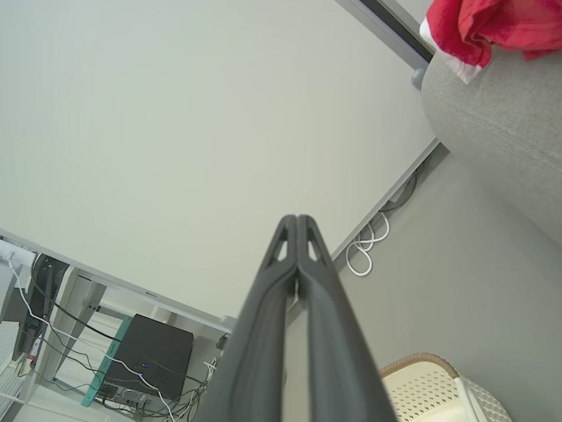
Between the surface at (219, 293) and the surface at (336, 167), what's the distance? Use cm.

57.1

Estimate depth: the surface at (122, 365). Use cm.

162.0

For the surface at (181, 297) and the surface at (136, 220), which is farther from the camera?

surface at (181, 297)

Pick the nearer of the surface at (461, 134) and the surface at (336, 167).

surface at (461, 134)

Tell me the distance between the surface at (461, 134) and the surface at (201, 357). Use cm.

201.0

